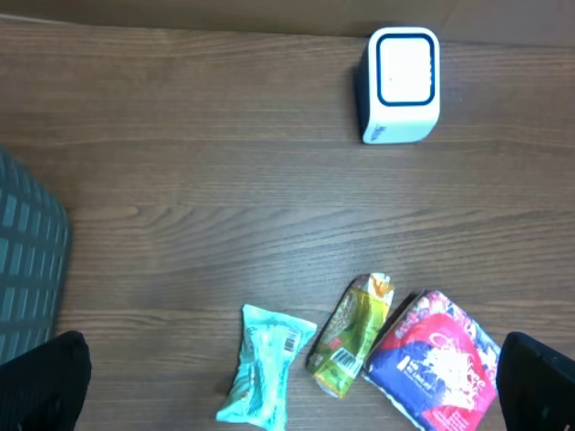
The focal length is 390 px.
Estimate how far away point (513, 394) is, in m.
0.086
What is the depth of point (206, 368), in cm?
44.5
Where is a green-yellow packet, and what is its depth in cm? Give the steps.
Position in the image: (358, 319)
Opposite edges: (322, 388), (380, 273)
Size in pixels = sqrt((380 - 322)^2 + (388 - 273)^2) = 129 px
True size: about 13.6 cm
Distance from the camera = focal length * true size / size in pixels = 390 * 13.6 / 129 = 41.1 cm
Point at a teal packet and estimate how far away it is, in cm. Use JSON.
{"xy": [278, 334], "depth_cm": 43.1}
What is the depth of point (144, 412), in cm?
42.9
